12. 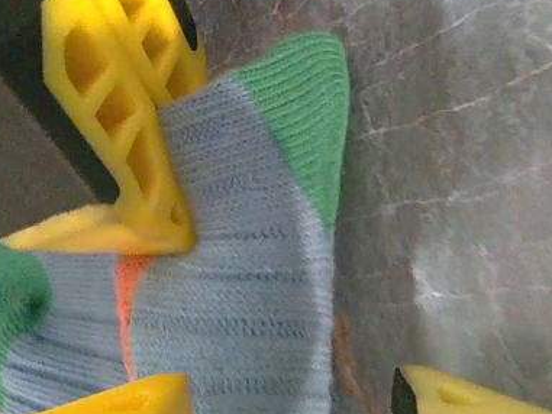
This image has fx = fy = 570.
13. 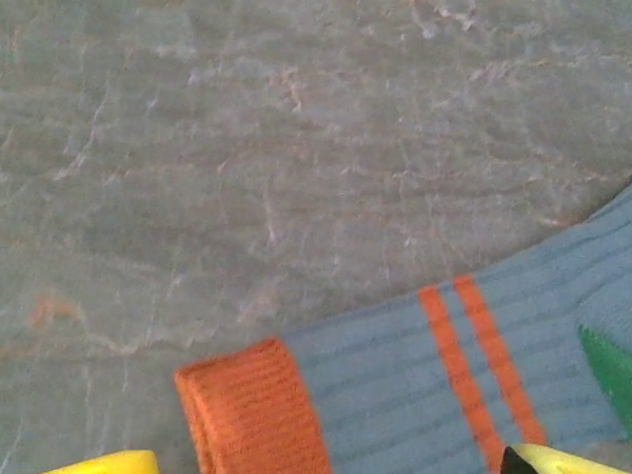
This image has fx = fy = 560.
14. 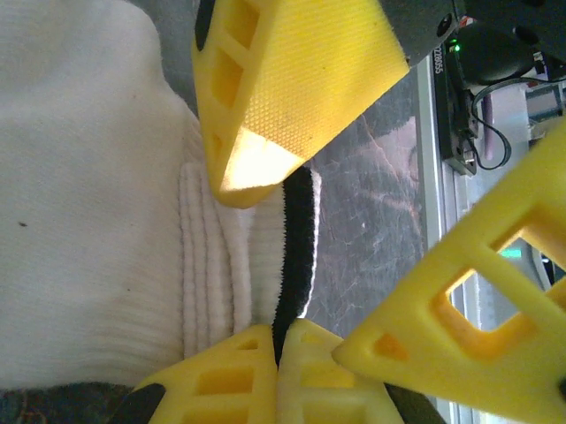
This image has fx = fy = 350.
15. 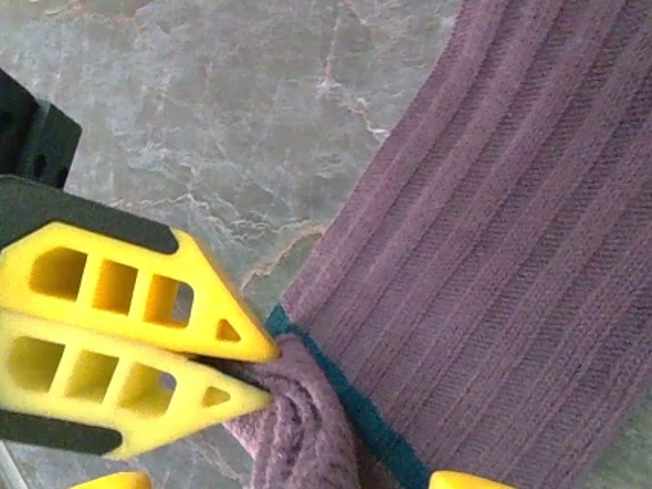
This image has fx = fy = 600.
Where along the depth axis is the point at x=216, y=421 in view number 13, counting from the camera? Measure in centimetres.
18.8 cm
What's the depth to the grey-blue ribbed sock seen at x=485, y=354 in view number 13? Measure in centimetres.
22.5 cm
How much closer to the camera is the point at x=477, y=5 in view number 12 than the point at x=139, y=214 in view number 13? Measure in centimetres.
10.2 cm
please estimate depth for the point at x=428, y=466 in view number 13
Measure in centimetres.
20.3 cm
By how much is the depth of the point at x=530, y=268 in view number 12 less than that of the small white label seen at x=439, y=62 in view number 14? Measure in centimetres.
19.0 cm
